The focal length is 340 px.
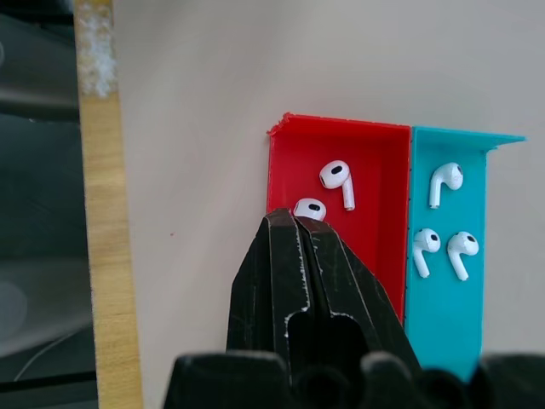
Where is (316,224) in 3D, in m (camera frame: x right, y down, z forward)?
(0.012, 0.005, 0.082)

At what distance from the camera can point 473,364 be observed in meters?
0.216

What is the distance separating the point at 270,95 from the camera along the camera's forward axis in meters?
0.207

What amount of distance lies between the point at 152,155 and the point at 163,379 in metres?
0.133

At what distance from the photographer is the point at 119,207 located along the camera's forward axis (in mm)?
196

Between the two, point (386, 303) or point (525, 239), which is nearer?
point (386, 303)

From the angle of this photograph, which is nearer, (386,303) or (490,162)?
(386,303)

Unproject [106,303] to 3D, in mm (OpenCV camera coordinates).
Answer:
(-93, 59, 194)

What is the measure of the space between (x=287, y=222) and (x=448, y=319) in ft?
0.624

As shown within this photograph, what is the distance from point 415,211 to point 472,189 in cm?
4.4

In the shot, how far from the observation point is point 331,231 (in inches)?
3.13

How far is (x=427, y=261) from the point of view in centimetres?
21.6

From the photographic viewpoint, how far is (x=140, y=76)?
19.8 centimetres

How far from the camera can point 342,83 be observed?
213mm

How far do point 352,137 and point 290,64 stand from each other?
0.197ft

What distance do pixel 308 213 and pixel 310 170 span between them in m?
0.029

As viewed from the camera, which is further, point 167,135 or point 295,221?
point 167,135

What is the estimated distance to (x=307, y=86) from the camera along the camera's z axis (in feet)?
0.688

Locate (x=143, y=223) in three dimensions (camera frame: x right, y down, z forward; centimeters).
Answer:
(-7.3, 1.2, 19.7)

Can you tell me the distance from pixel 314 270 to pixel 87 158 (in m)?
0.175

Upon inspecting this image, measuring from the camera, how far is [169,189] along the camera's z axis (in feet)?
0.652
